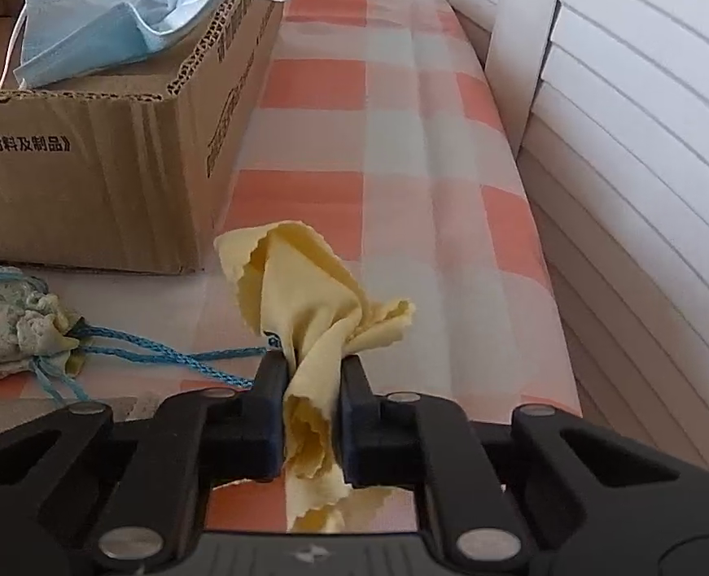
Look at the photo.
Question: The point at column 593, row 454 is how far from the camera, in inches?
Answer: Approximately 3.2 in.

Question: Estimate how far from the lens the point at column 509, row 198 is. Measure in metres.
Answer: Around 0.269 m.

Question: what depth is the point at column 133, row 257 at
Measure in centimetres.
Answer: It's 20.7 cm away.

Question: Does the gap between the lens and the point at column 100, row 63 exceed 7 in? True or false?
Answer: True.

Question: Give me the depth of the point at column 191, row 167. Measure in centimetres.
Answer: It's roughly 18.7 cm from the lens.

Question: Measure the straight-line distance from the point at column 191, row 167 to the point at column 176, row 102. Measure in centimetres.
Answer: It comes to 2.7 cm.

